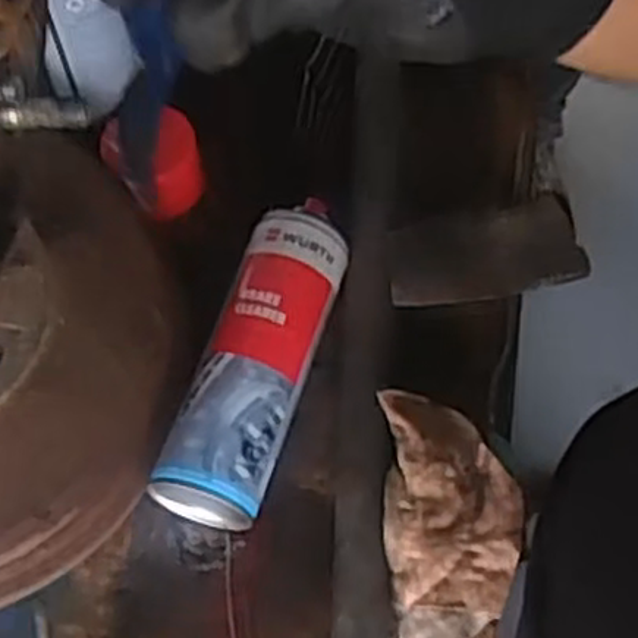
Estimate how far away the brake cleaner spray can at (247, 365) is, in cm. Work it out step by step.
Edge pixels: (314, 201), (195, 521)
Physical size ≈ 21.1 cm
Size in the image = sqrt((314 - 195)^2 + (521 - 201)^2) = 341 px
Focal length ≈ 1020 px
Distance = focal length * physical size / size in the image = 1020 * 21.1 / 341 = 63.1 cm
